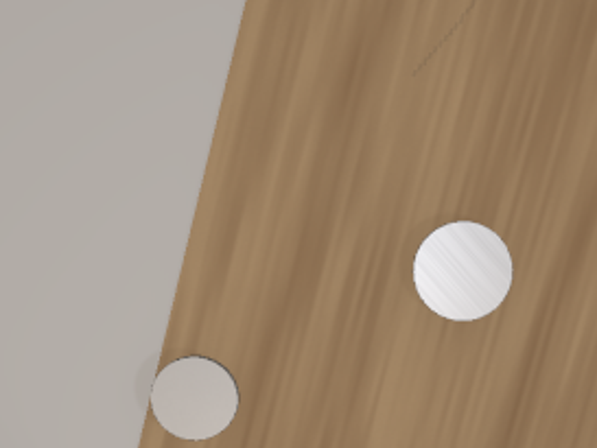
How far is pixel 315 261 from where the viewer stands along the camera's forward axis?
0.20 metres

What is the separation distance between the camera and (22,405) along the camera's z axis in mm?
206

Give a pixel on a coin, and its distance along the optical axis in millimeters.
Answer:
(195, 398), 199 millimeters

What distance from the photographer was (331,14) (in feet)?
0.65

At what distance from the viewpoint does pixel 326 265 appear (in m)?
0.20

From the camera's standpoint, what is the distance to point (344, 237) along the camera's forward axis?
19.8 centimetres

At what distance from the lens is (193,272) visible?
201 mm

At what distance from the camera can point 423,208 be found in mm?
196
